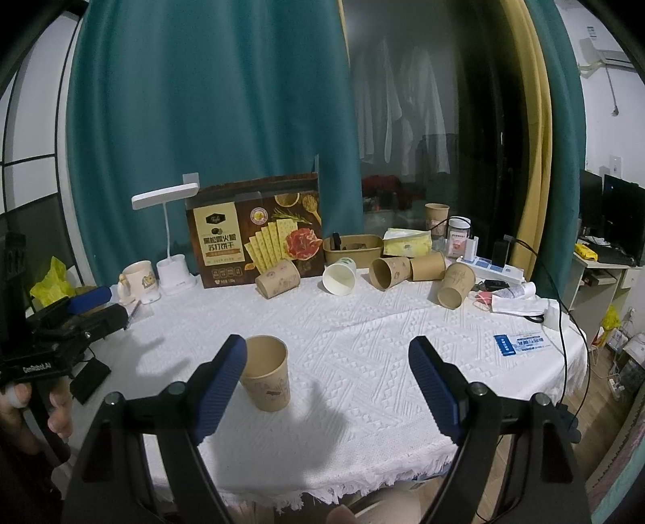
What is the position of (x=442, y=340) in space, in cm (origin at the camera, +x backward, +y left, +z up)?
(-38.6, -20.4, -12.1)

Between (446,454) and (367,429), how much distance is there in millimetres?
120

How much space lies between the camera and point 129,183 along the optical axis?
545 mm

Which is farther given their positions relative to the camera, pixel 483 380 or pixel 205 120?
pixel 205 120

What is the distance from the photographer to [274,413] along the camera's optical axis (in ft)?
0.945

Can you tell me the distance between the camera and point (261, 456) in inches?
8.89

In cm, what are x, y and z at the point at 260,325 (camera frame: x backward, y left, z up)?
(-46.9, 12.7, -10.8)

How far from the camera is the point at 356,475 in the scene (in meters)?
0.206

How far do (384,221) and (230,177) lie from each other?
76.5 cm

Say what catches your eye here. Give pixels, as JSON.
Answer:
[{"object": "cup", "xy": [266, 373]}]

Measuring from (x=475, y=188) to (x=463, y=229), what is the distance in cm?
68.6

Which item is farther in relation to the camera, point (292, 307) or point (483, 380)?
point (292, 307)

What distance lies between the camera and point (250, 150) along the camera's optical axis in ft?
1.990

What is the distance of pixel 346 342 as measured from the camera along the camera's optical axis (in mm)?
414

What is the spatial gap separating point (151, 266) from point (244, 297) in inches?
12.75

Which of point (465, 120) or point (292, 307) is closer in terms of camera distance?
point (292, 307)

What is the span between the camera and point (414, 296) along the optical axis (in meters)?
0.522

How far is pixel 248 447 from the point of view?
23.6 centimetres
